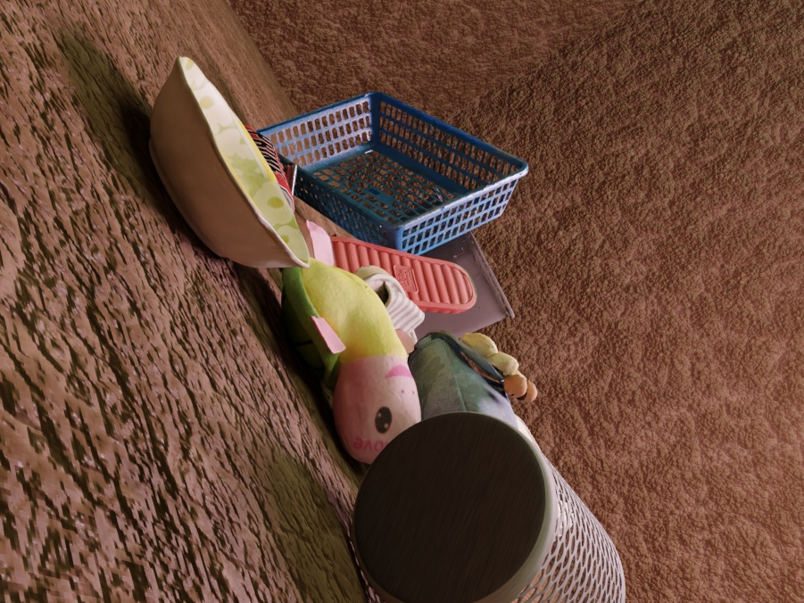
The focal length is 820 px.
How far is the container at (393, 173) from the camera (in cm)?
121.7
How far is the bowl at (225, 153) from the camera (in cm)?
65.0
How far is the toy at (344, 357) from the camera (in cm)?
73.2
